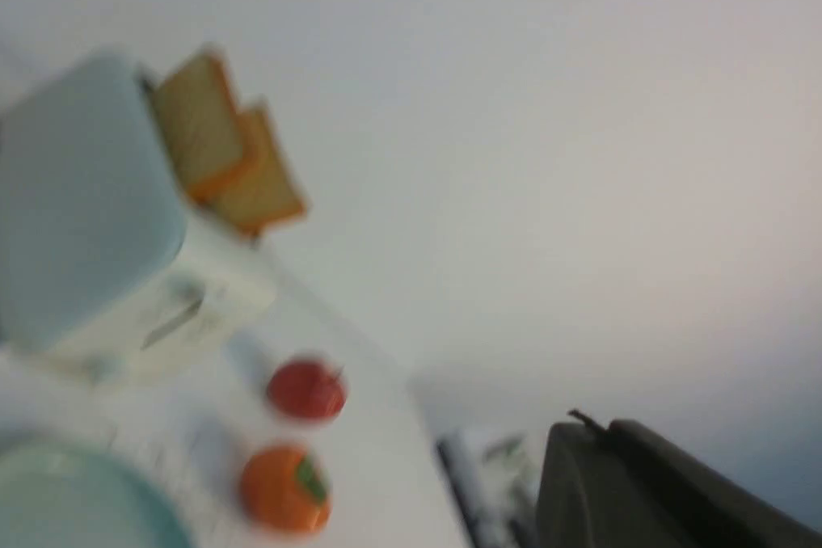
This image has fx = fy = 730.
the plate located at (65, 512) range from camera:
17 in
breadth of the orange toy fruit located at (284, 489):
3 in
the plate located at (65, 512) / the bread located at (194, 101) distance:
11 in
